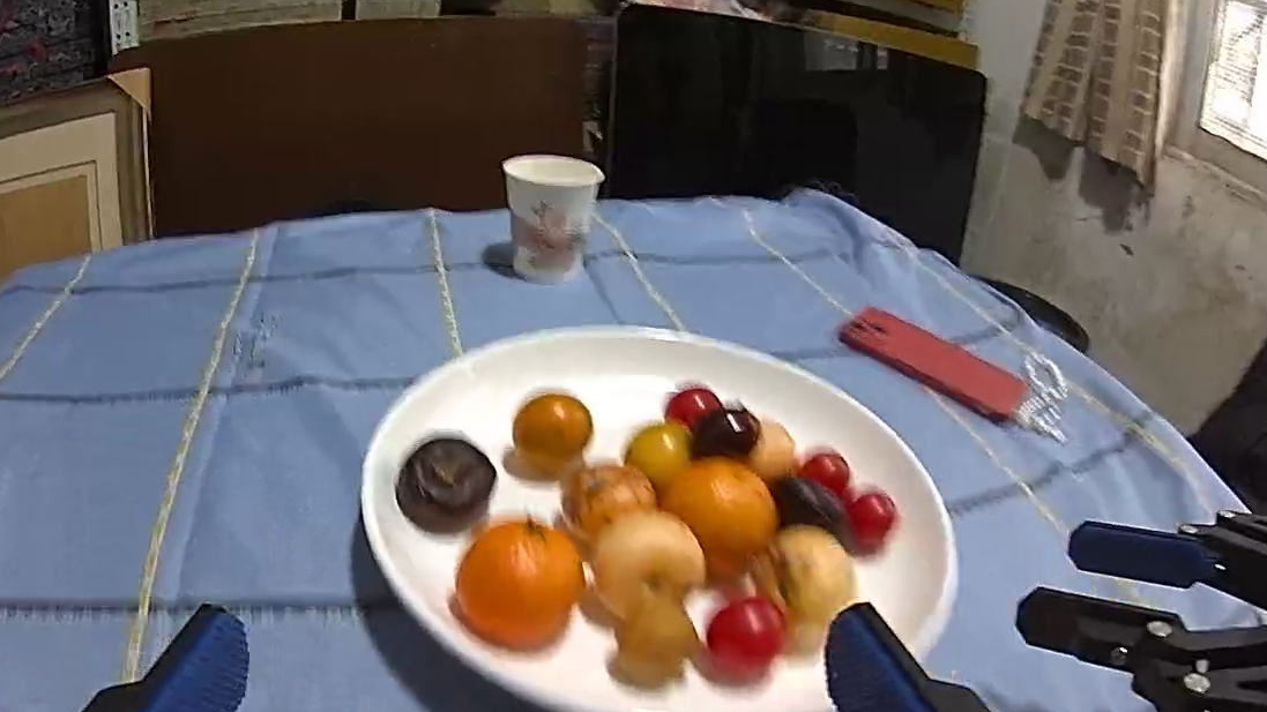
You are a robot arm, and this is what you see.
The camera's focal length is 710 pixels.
comparing the paper cup and the dark brown fruit at (445,480), the one that's actually smaller is the dark brown fruit.
the paper cup is the destination; in depth from the camera, the dark brown fruit at (445,480) goes farther
Looking at the image, the paper cup is positioned relative to the dark brown fruit at (445,480) in this vertical direction: up.
